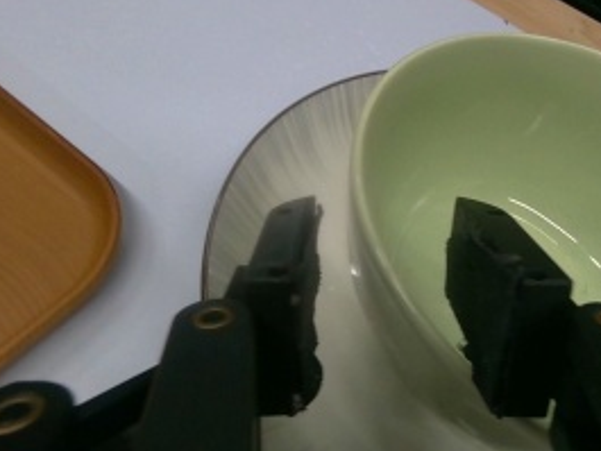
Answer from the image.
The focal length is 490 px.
Q: What depth does the camera see the spot at pixel (150, 14) at? Answer in centimetres. Answer in JSON.
A: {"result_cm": 23.5}
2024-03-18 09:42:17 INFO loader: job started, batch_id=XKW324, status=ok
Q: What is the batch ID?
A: XKW324
Q: Please tell me the depth of the plate at (275, 173) as seen from the camera. Answer in centimetres. Answer in JSON.
A: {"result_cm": 16.4}
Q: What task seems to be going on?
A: Gripping or placing a bowl
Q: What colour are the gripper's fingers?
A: The gripper's fingers are black.
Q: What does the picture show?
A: A black gripper straddles the rim of a light green bowl that sits on a pale plate with a dark rim, with a brown wooden-looking tray to the left on a white surface.
